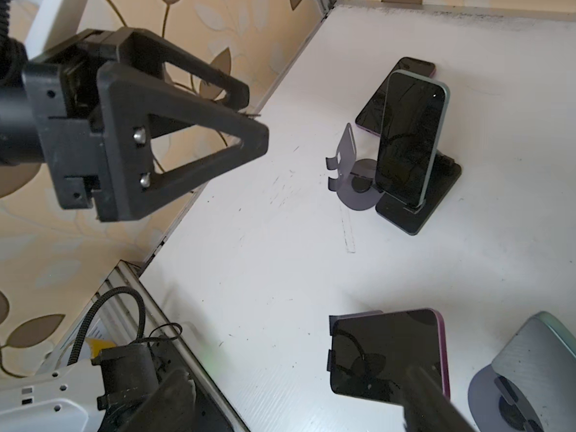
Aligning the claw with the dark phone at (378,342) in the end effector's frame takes 7.5 centimeters right and 15.2 centimeters down.
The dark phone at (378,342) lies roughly 22.7 centimeters from the fingertips.
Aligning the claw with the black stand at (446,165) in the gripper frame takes 21.0 centimeters right and 7.6 centimeters down.
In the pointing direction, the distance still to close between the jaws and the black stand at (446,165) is 36.8 centimeters.
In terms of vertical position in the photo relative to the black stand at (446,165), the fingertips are further down.
